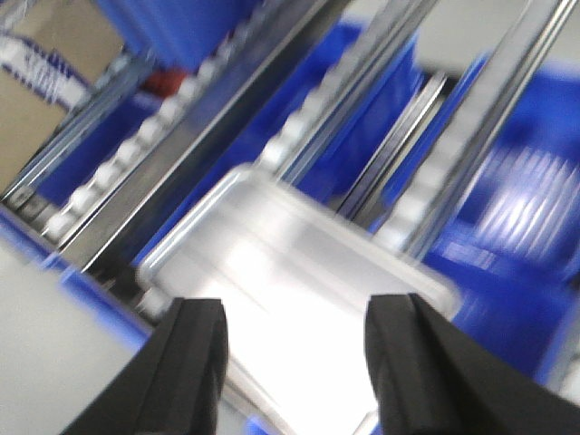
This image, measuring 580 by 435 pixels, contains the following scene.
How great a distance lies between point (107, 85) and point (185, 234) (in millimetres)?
372

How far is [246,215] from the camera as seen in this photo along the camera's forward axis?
40.9 cm

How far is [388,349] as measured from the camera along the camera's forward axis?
0.095m

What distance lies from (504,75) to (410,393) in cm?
44.0

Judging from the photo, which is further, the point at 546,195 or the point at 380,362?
the point at 546,195

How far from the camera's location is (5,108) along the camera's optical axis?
0.530 meters

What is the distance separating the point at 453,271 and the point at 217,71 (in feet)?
1.862

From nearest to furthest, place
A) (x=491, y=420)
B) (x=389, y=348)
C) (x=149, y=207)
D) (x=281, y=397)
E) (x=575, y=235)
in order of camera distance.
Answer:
(x=491, y=420) → (x=389, y=348) → (x=281, y=397) → (x=149, y=207) → (x=575, y=235)

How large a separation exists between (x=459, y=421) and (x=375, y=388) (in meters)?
0.034

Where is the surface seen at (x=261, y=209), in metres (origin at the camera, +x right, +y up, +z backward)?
(-0.026, -0.006, -0.409)

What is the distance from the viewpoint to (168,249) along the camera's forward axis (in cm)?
39.2

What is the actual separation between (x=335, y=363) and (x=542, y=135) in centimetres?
81.5

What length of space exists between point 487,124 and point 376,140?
53.2 cm

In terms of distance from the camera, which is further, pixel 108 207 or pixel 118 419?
pixel 108 207

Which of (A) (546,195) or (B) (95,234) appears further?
(A) (546,195)

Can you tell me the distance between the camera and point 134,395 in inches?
3.12

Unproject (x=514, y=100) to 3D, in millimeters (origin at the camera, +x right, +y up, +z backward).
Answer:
(217, 99, -436)

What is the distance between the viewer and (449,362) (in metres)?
0.083

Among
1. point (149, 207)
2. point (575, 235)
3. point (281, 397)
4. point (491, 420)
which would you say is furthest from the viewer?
point (575, 235)

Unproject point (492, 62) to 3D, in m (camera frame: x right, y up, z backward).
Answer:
(0.205, 0.143, -0.456)

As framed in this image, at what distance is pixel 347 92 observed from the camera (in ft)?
1.629

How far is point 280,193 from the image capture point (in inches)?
16.22

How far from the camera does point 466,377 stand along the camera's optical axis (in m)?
0.076
